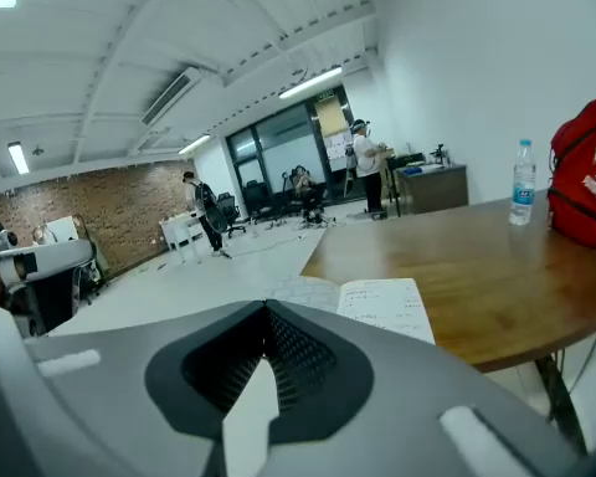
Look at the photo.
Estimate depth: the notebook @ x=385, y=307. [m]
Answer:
0.311
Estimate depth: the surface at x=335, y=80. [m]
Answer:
3.070
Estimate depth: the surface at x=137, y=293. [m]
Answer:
2.179
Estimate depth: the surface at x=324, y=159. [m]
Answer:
4.021
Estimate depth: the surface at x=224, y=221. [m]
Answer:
2.880
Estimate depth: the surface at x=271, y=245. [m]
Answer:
2.902
